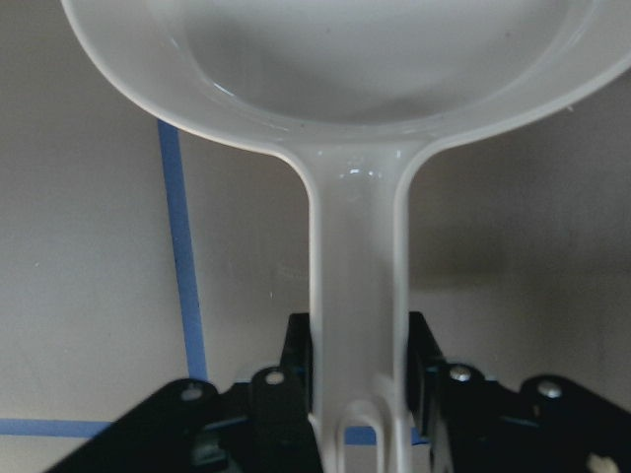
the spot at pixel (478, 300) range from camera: 20.7 cm
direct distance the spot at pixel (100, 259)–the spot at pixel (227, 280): 6.6 cm
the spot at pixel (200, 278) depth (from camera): 22.3 cm
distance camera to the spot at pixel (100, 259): 22.9 cm
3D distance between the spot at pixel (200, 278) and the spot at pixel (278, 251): 4.1 cm
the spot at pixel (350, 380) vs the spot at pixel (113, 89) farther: the spot at pixel (113, 89)
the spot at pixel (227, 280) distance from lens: 22.1 cm
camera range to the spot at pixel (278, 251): 21.6 cm
